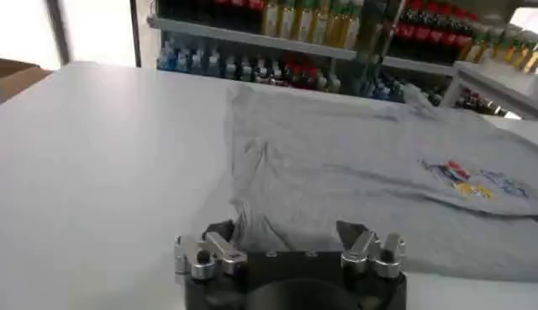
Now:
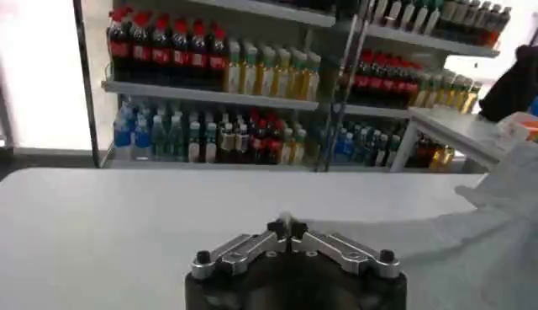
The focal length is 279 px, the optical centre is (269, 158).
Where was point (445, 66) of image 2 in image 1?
[512, 21]
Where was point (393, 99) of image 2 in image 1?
[441, 53]
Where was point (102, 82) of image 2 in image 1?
[148, 18]
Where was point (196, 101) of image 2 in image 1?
[233, 42]
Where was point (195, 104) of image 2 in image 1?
[233, 47]
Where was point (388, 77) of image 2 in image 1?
[438, 28]
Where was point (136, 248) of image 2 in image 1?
[166, 119]
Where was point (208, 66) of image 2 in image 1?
[246, 6]
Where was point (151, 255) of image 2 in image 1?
[177, 125]
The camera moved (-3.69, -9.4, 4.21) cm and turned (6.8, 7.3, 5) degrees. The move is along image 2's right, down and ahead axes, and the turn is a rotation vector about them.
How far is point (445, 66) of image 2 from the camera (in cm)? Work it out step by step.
Match in image 1: (512, 21)
Lens distortion: small
With the camera's turn undone = (512, 21) rotated by (-6.8, -7.3, -5) degrees = (436, 54)
Shift in y = 54 − 66 = -12 px
Pixels from centre = 54 − 158 = -104 px
Depth = (focal length × move down − pixels from centre × move ahead) / shift = (279 × (-9.4) − (-104) × 4.21) / (-12) = (-2622.6 − (-437.84)) / (-12) = -2184.76 / (-12) = 182.1 cm
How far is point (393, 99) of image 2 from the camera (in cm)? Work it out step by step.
Match in image 1: (441, 53)
Lens distortion: small
With the camera's turn undone = (441, 53) rotated by (-6.8, -7.3, -5) degrees = (383, 83)
Shift in y = 83 − 99 = -16 px
Pixels from centre = 83 − 158 = -75 px
Depth = (focal length × move down − pixels from centre × move ahead) / shift = (279 × (-9.4) − (-75) × 4.21) / (-16) = (-2622.6 − (-315.75)) / (-16) = -2306.85 / (-16) = 144.2 cm
